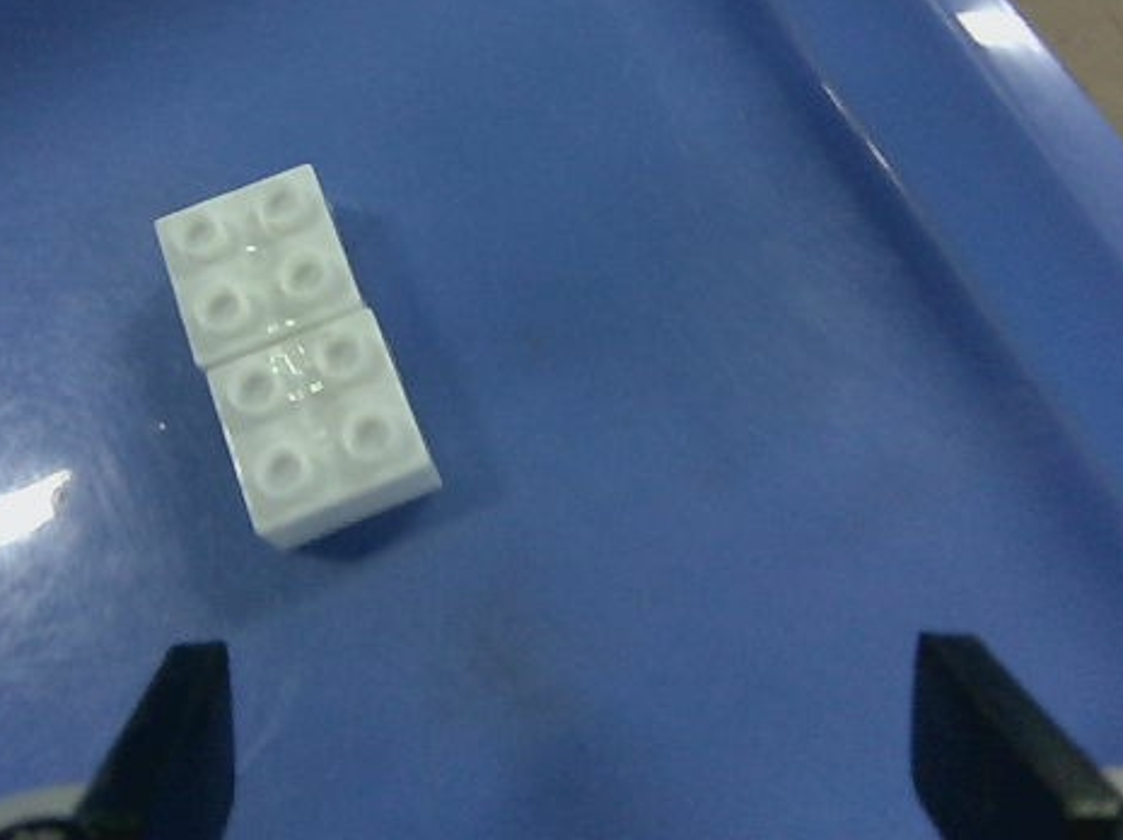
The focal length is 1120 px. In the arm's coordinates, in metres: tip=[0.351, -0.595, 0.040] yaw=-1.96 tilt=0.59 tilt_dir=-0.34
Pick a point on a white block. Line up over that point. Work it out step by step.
White block: pixel (319, 428)
Where the gripper would land: (562, 697)
Gap right in the image ≈ -0.040 m
Gap up in the image ≈ 0.043 m
Image right, in the arm's axes = (cos(yaw), sin(yaw)) = (cos(-1.96), sin(-1.96)) = (-0.379, -0.925)
Image up, in the arm's axes = (-sin(yaw), cos(yaw)) = (0.925, -0.379)
Move = gap right × image right + gap up × image up = -0.040 × (-0.379, -0.925) + 0.043 × (0.925, -0.379) = (0.055, 0.021) m
New position = tip + move = (0.351, -0.595) + (0.055, 0.021) = (0.406, -0.574) m
Length of the move = √(0.055² + 0.021²) = 0.059 m
Lined up before the move (within 0.02 m)? 0.059 ≥ 0.02, so no
